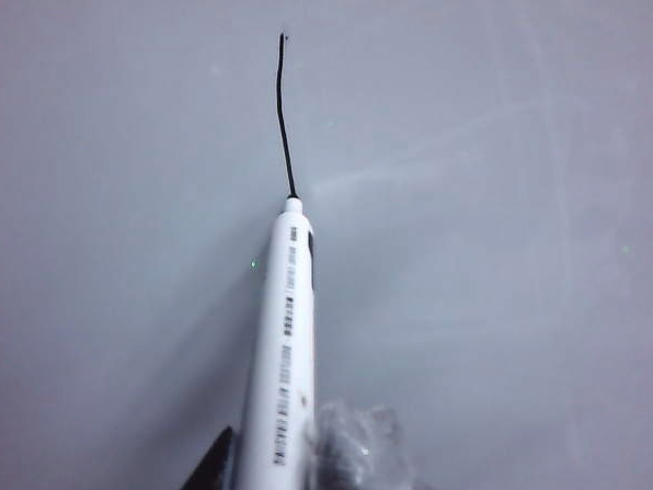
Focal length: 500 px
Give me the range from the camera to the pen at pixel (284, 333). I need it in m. 0.109 meters.
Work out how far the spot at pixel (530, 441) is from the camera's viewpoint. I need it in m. 0.192 meters.
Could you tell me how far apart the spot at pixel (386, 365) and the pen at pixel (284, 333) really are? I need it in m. 0.097 meters.
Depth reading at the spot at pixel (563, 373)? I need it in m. 0.180 meters.
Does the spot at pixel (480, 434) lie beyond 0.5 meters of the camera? No.
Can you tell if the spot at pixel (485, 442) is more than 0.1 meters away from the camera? Yes.
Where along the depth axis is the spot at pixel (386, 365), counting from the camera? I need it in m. 0.196 meters.
